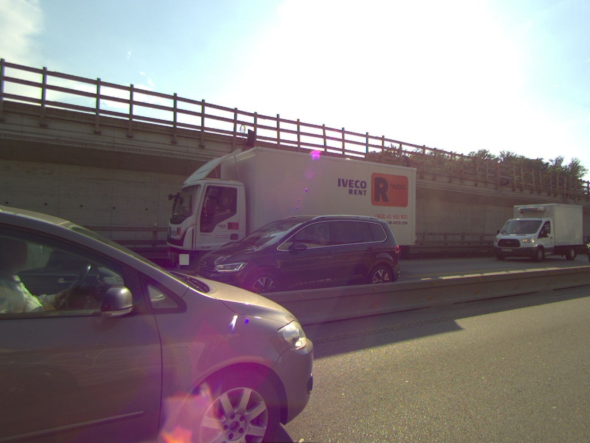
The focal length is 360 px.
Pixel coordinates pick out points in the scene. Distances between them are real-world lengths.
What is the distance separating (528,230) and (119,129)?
18830 millimetres

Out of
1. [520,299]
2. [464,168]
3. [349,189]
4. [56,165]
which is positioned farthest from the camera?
[464,168]

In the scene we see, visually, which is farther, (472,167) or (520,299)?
(472,167)

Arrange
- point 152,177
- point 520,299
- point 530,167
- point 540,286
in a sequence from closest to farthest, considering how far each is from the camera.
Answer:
1. point 520,299
2. point 540,286
3. point 152,177
4. point 530,167

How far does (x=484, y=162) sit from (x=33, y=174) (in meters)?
25.7

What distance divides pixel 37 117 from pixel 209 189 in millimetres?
7457

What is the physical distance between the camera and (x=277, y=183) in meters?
9.64

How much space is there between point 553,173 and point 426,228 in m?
15.2

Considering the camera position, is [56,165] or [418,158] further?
[418,158]

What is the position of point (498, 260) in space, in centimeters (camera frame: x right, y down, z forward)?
(902, 166, 1630)

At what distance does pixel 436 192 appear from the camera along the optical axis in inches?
938

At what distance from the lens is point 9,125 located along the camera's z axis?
11484 mm

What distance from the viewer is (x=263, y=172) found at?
9399 millimetres

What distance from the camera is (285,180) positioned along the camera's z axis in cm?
976

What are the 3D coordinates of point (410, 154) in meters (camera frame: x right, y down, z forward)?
(6.79, -3.79, 21.47)

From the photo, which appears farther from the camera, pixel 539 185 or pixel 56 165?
pixel 539 185

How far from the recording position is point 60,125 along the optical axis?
40.0 ft

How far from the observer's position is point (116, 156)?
44.4 feet

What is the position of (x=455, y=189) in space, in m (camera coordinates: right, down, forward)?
(10.48, -2.03, 24.05)

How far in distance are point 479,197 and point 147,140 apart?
2286 cm

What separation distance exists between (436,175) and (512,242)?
6.36m

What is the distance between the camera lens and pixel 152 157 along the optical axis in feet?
46.1

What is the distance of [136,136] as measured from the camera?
532 inches
